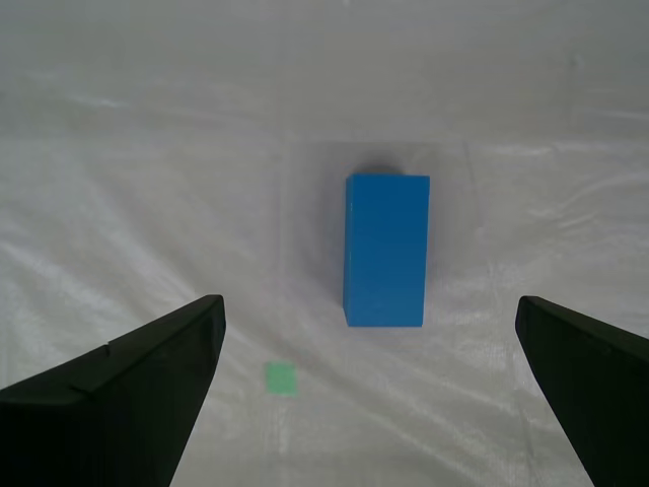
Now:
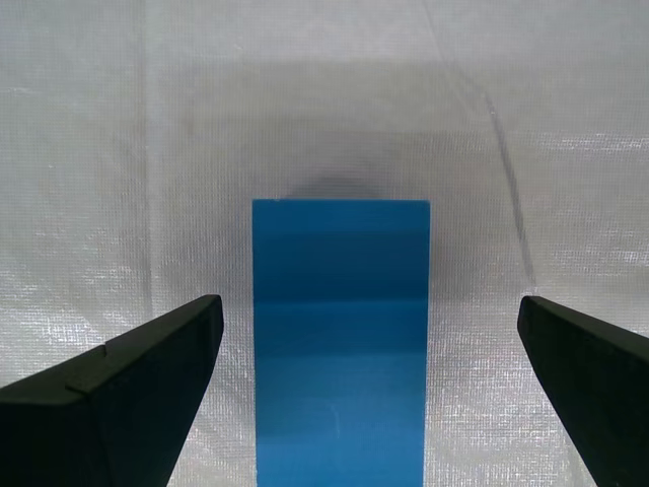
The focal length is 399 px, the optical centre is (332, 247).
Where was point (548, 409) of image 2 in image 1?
[489, 291]
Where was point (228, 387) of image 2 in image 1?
[322, 276]
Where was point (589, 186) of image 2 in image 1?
[511, 173]
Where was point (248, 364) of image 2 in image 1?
[333, 264]
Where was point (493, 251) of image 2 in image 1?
[461, 206]
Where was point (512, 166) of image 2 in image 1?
[471, 163]
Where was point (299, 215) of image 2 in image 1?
[374, 182]
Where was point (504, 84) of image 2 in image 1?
[467, 120]
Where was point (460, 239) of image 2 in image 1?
[444, 200]
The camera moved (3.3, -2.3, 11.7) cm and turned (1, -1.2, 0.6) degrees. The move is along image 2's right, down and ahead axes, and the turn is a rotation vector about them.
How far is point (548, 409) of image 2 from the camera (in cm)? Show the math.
Same point in image 1: (489, 291)
Lens distortion: small
Without the rotation = (489, 291) rotated by (-1, 1.2, -0.6) degrees = (500, 297)
Shift in y = 297 - 409 = -112 px
Pixels from centre = 297 - 247 = 50 px
Depth = (focal length * move down - pixels from centre * move ahead) / shift = (399 * (-2.3) - 50 * 11.7) / (-112) = (-917.7 - 585) / (-112) = -1502.7 / (-112) = 13.4 cm
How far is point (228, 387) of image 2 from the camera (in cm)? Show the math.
Same point in image 1: (322, 276)
Lens distortion: small
Without the rotation = (322, 276) rotated by (-1, 1.2, -0.6) degrees = (331, 283)
Shift in y = 283 - 387 = -104 px
Pixels from centre = 283 - 247 = 36 px
Depth = (focal length * move down - pixels from centre * move ahead) / shift = (399 * (-2.3) - 36 * 11.7) / (-104) = (-917.7 - 421.2) / (-104) = -1338.9 / (-104) = 12.9 cm
